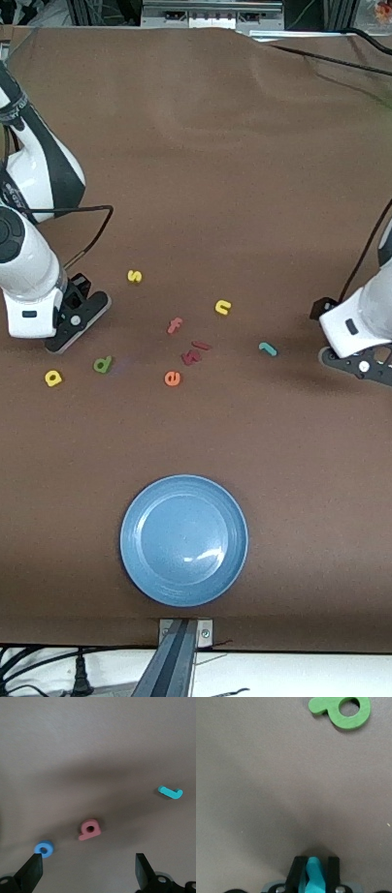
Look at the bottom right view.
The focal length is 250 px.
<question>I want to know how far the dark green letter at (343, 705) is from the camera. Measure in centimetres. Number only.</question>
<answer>13.8</answer>
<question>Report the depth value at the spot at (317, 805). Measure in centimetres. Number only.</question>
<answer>15.3</answer>
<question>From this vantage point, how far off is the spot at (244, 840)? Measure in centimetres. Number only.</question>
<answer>16.9</answer>
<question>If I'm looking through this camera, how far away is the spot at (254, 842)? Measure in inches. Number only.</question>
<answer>6.6</answer>
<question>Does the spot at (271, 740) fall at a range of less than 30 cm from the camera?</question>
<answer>Yes.</answer>
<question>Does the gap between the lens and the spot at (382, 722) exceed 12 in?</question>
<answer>No.</answer>
